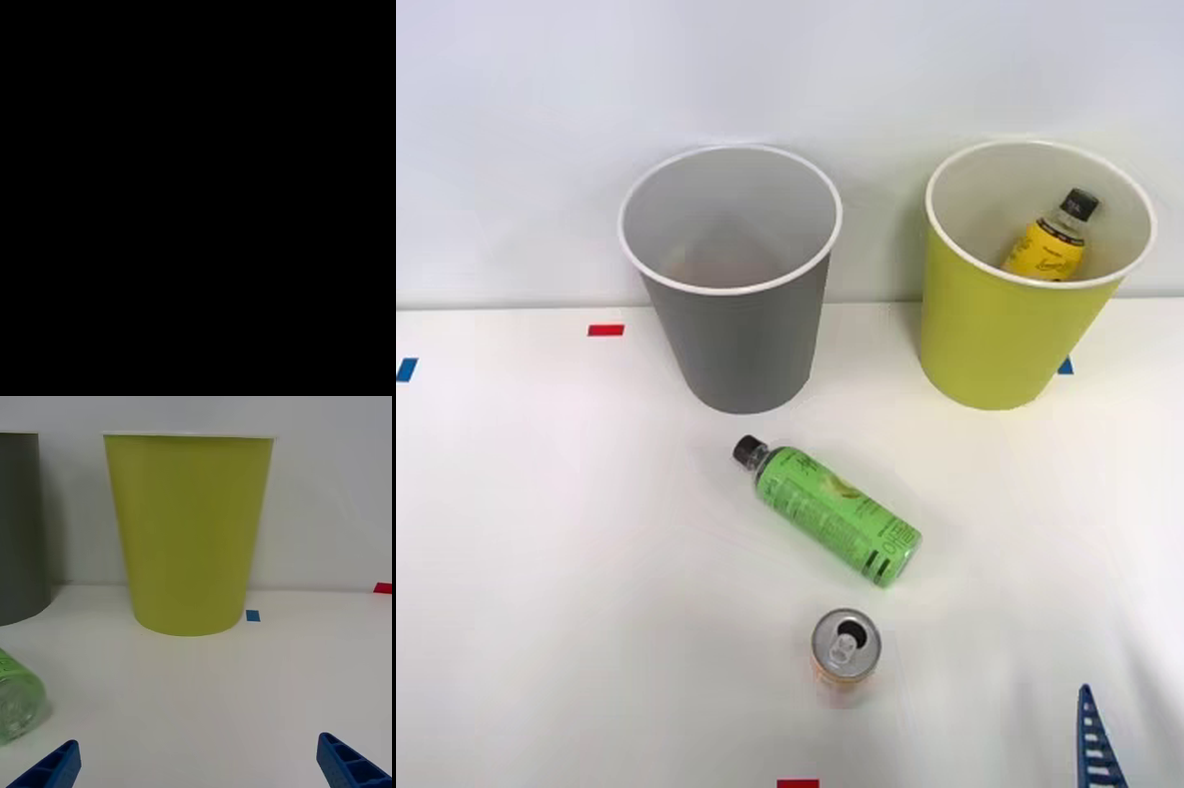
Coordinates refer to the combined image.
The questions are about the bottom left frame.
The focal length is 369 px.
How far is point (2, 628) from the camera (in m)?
0.482
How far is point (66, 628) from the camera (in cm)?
48.4
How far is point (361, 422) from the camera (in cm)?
50.0
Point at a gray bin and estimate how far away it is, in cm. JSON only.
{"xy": [8, 526], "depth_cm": 44.7}
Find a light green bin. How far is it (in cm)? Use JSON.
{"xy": [188, 532], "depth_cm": 39.9}
